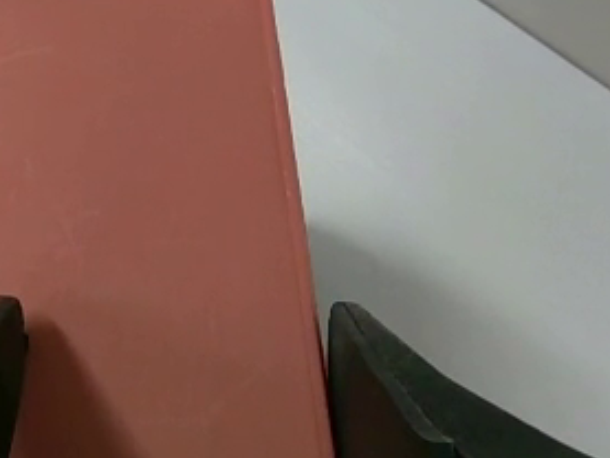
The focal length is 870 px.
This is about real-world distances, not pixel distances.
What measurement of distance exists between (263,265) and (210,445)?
30 mm

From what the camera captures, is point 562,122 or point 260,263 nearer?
point 260,263

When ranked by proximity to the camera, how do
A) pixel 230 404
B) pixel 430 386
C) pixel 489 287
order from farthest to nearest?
pixel 489 287 > pixel 230 404 > pixel 430 386

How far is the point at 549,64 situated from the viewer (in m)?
0.388

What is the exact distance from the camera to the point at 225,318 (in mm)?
142

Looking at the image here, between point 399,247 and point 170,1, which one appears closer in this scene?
point 170,1

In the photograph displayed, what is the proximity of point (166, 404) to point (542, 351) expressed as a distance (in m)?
0.247

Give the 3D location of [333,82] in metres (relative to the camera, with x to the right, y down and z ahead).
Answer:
(0.012, -0.065, 0.388)

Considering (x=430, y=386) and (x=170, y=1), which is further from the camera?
(x=170, y=1)

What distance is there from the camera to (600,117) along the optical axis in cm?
38.1

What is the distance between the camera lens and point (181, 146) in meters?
0.149

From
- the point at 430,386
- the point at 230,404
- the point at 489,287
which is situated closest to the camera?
the point at 430,386

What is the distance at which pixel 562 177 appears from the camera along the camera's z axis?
14.76 inches

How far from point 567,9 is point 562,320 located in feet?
0.411

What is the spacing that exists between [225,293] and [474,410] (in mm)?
55

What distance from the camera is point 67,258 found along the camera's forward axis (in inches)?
5.73

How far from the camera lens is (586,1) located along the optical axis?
0.347m

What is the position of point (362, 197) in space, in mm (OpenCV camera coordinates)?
(24, -14, 374)

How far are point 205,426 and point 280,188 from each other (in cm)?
4.1

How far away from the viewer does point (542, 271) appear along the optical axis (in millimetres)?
365

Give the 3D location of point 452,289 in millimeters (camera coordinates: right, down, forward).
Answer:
(59, 25, 363)

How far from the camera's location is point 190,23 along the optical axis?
155 mm

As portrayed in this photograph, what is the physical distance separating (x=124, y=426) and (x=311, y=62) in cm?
27.6
